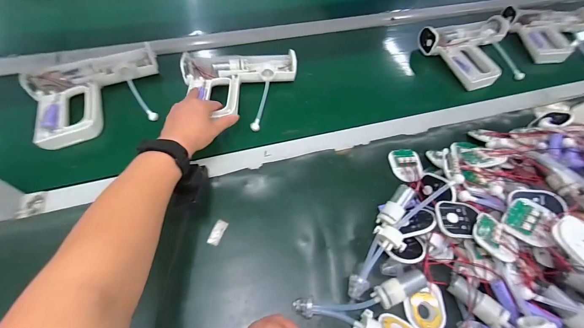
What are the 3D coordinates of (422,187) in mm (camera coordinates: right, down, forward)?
(195, 36, 408)

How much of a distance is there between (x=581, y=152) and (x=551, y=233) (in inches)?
6.02

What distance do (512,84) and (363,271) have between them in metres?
0.552

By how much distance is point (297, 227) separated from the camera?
37.9 cm

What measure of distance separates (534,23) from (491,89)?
26.1cm

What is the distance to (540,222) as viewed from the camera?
331mm

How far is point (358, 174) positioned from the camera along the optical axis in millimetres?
440

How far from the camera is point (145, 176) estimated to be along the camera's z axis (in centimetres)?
27.8

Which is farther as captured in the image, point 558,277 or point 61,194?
point 61,194

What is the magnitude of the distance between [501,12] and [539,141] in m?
0.452

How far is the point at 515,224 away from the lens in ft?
1.114

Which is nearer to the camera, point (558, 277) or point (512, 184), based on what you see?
point (558, 277)

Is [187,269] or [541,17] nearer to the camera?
[187,269]

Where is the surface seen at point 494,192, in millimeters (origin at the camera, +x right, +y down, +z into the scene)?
(272, 39, 366)

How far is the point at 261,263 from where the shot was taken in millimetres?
362

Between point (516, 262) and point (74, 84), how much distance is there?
0.742 m

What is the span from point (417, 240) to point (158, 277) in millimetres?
326

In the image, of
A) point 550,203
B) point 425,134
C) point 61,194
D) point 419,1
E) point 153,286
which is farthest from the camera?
point 419,1

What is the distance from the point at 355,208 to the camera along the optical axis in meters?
0.410

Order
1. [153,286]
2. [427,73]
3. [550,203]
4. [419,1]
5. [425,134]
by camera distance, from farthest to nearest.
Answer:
[419,1] > [427,73] > [425,134] > [550,203] > [153,286]

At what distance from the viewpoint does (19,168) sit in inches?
16.67

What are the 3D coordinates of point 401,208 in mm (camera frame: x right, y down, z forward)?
(148, 61, 368)

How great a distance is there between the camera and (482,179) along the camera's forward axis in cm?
38.2
